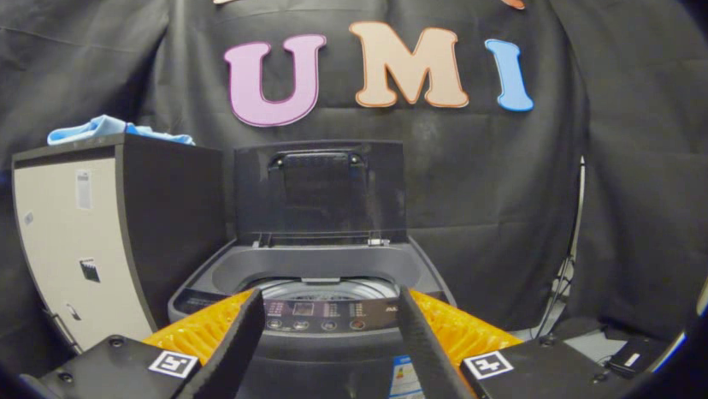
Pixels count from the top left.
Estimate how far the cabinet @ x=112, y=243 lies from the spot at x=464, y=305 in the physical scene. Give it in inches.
38.0 in
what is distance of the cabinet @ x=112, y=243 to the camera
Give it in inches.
9.5 in
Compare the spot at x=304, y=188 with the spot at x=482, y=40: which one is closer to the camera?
the spot at x=304, y=188
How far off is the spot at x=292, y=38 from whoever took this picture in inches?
26.6 in
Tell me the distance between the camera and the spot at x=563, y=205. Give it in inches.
31.4 in
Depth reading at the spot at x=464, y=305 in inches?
33.2 in
